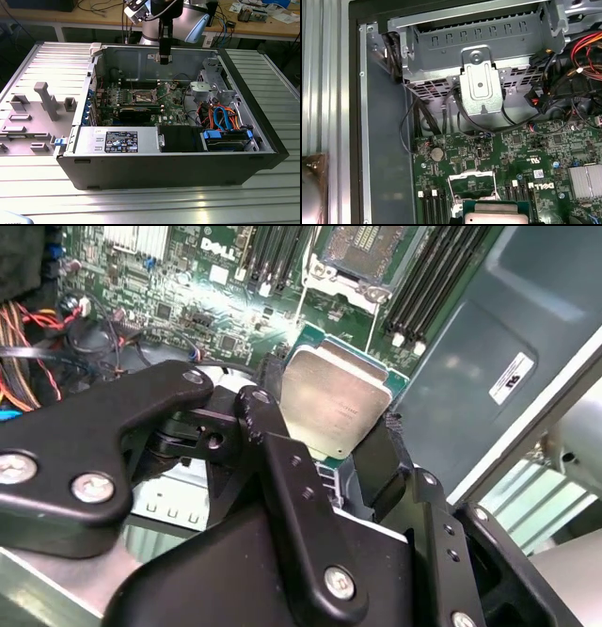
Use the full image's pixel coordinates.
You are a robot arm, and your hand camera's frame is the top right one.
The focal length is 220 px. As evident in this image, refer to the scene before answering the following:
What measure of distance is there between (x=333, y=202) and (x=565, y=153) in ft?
0.670

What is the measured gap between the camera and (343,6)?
0.219 meters

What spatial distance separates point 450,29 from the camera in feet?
0.571

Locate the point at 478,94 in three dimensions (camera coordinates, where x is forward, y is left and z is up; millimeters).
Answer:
(168, -20, 13)

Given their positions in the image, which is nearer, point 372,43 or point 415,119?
point 372,43

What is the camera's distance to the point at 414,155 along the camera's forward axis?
0.677 ft

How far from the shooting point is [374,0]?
0.156m

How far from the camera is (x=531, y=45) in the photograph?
0.529 feet

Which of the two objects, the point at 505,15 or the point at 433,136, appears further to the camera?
the point at 433,136

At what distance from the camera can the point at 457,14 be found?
0.474ft

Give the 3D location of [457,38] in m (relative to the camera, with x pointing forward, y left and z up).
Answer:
(0.173, -0.005, 0.058)

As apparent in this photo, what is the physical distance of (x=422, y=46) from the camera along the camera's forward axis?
0.176 meters

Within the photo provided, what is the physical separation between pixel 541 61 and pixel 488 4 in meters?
0.055

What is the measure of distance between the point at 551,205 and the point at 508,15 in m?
0.160

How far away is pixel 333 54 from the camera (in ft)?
0.663

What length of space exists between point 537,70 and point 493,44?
3.9 centimetres

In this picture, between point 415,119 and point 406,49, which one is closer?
point 406,49
